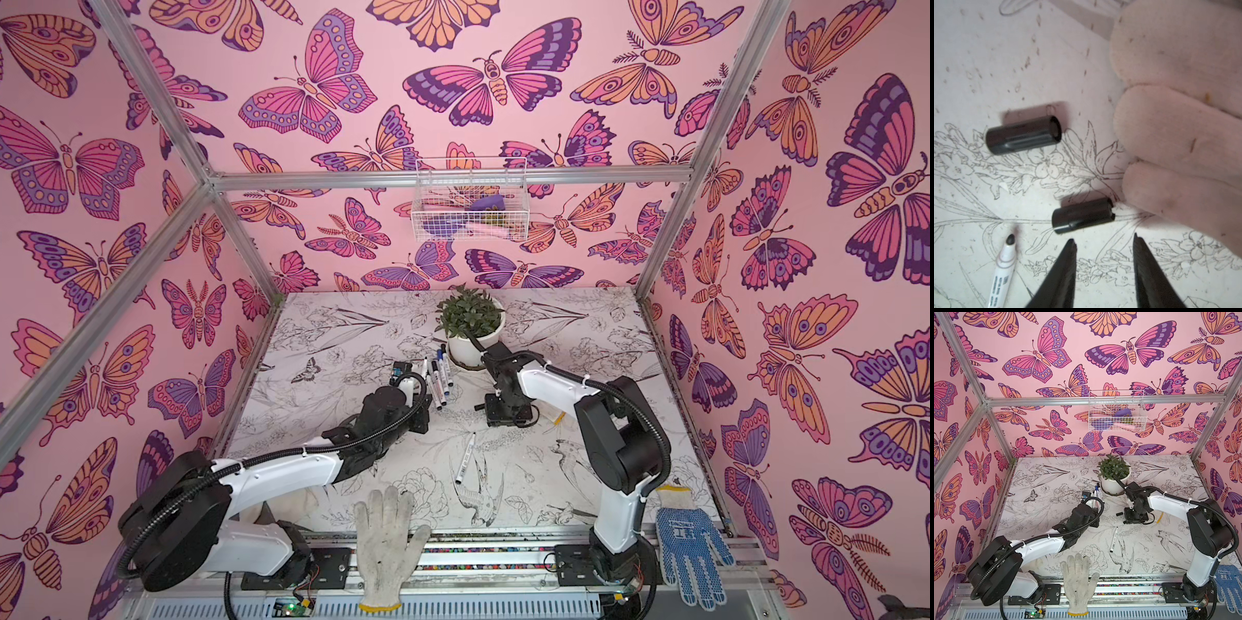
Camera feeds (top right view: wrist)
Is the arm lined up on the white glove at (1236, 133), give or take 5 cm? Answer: no
